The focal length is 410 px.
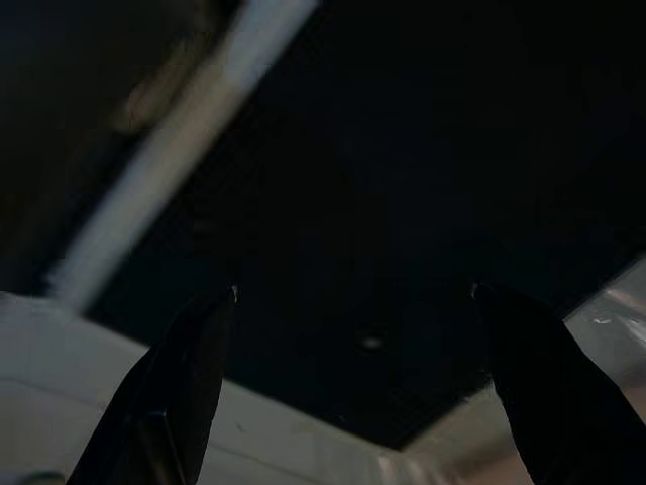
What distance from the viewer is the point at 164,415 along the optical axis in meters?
0.067

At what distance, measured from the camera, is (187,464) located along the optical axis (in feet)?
0.251

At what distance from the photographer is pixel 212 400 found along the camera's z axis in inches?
3.63

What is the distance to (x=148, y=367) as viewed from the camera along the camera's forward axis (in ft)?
0.243
